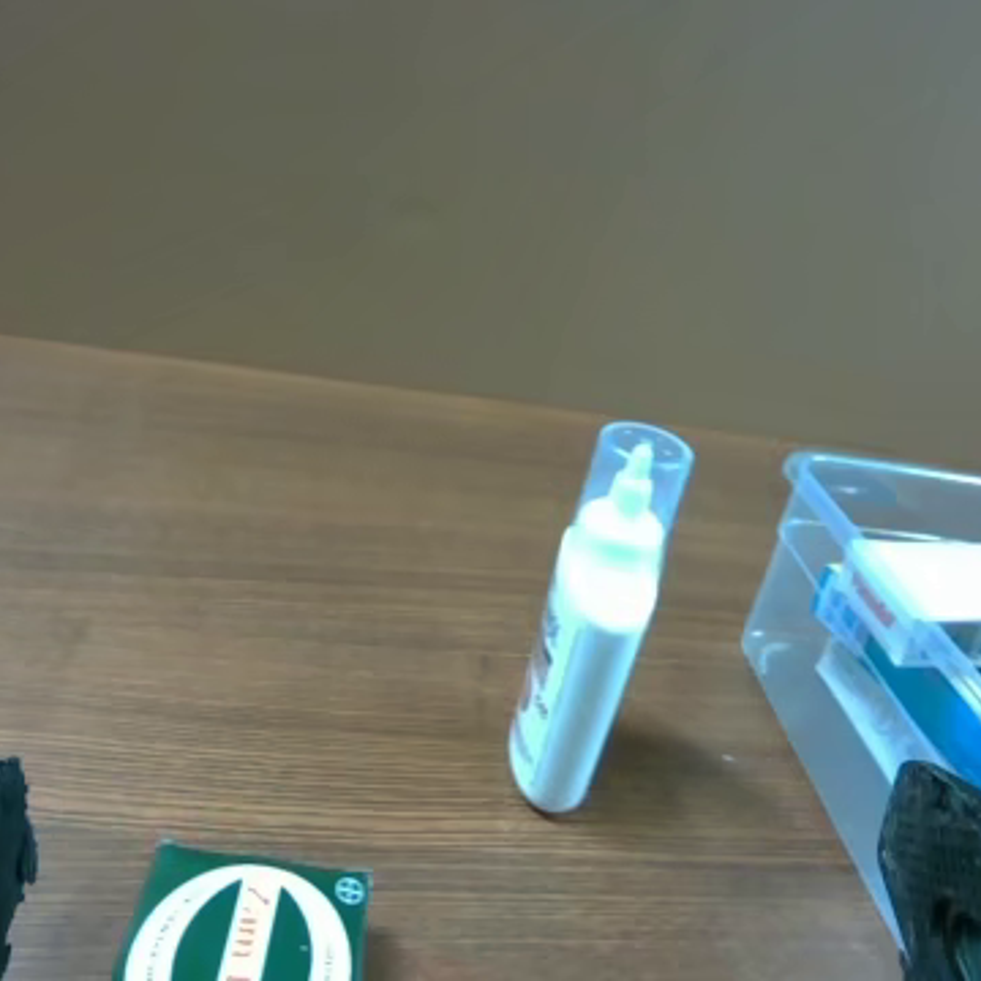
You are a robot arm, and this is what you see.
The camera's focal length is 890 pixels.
Prompt: Is the green pack at (246, 916) lost if only the right half of the frame is kept?
A) yes
B) no
Response: A) yes

Prompt: If you widened the canvas to add room next to the green pack at (246, 916) on the side away from the white bottle at (633, 491), which edge would you extend, right or left?
A) right
B) left
Response: B) left

Prompt: Sweeping a ruler's edge top-to-bottom across the picture, which object does it meet first, the white bottle at (633, 491) or the green pack at (246, 916)?
A) the white bottle
B) the green pack
Response: A) the white bottle

